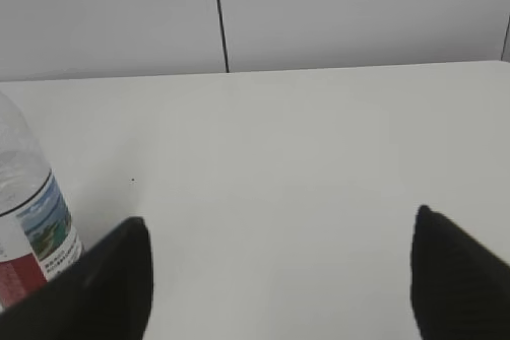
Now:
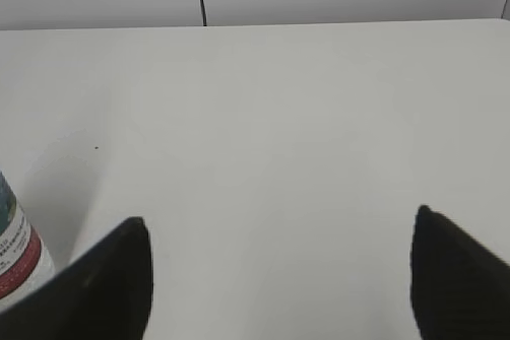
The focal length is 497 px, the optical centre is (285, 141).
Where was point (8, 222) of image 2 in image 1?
[65, 235]
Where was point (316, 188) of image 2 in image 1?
[331, 211]
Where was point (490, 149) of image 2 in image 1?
[490, 175]
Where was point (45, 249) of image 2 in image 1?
hidden
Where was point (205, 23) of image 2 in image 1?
[227, 70]
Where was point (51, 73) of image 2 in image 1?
[90, 115]
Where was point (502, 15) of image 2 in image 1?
[501, 57]
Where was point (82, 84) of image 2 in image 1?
[118, 124]
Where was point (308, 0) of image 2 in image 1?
[320, 46]
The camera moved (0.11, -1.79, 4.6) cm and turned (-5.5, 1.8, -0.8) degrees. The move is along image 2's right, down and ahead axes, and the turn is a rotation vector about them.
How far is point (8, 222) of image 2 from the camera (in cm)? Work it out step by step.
Same point in image 1: (65, 235)
Lens distortion: small
Corrected for the turn = (65, 235) rotated by (5.5, -1.8, 0.8) degrees = (48, 184)
Parallax in x = 48 - 8 = 40 px
Pixels from centre = 48 - 285 = -237 px
Depth = (focal length * move right - pixels from centre * move ahead) / parallax = (497 * 0.11 - (-237) * 4.6) / 40 = (54.67 - (-1090.2)) / 40 = 1144.87 / 40 = 28.6 cm
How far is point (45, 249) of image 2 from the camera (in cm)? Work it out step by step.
Same point in image 1: hidden, so can't triangulate
Estimated depth ≈ 33.6 cm
